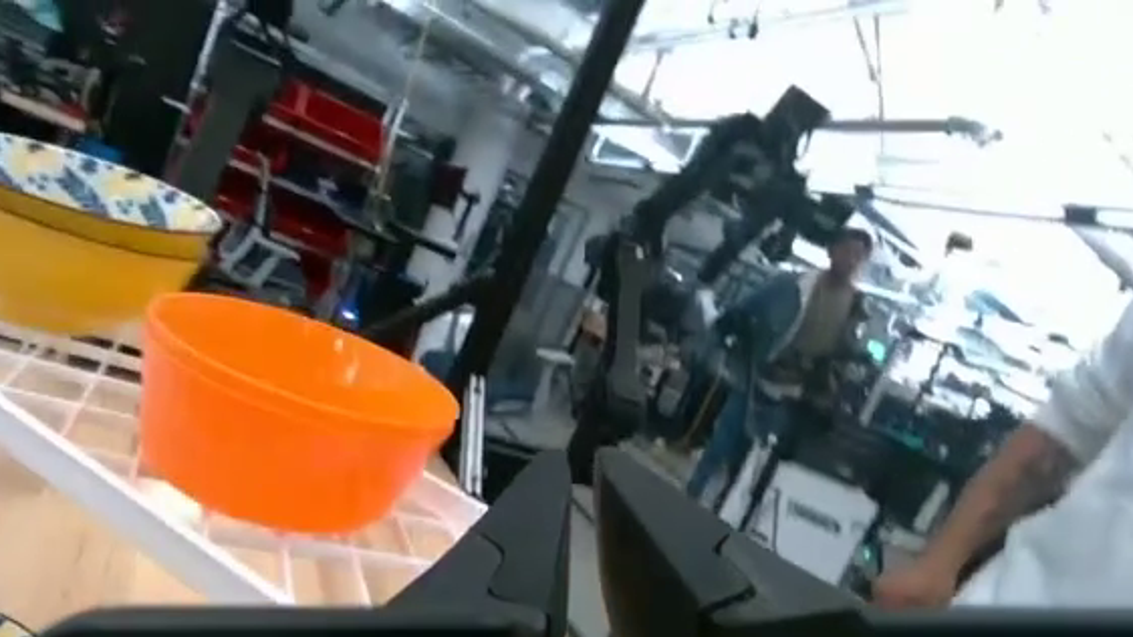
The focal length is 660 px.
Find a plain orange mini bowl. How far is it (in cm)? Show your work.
Location: (299, 422)
Endpoints: (143, 375), (422, 468)
Span in pixels = √((422 - 143)² + (468 - 375)²) = 294 px
Actual span ≈ 9.7 cm
Distance = focal length × actual span / span in pixels = 660 × 9.7 / 294 = 21.8 cm
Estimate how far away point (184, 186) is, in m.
0.688
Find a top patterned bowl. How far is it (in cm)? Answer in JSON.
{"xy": [65, 232], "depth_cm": 26.2}
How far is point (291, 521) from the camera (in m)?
0.215
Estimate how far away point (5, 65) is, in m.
3.461
